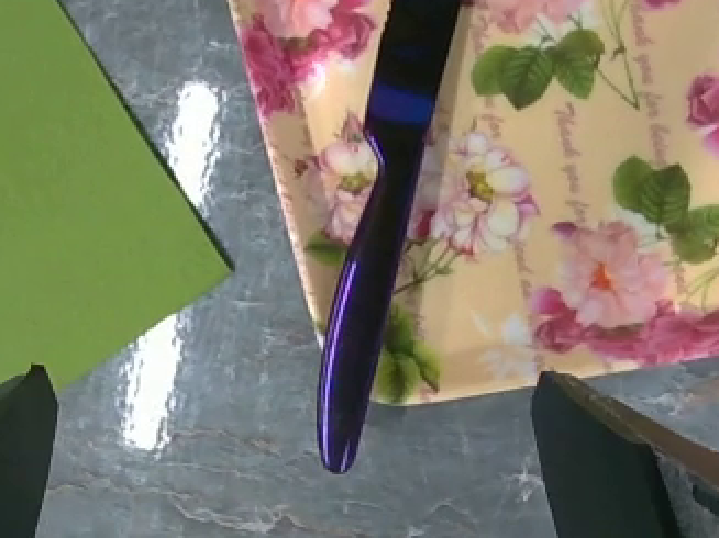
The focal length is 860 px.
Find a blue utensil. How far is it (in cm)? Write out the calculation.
Position in the image: (418, 34)
Edges: (369, 97), (431, 111)
Apparent span = sqrt((431 - 369)**2 + (111 - 97)**2) = 64 px
True span ~ 1.8 cm
Depth = focal length * true span / apparent span = 860 * 1.8 / 64 = 24.2 cm
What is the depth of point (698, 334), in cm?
24.4
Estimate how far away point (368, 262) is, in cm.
25.1
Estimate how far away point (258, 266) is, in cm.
28.5
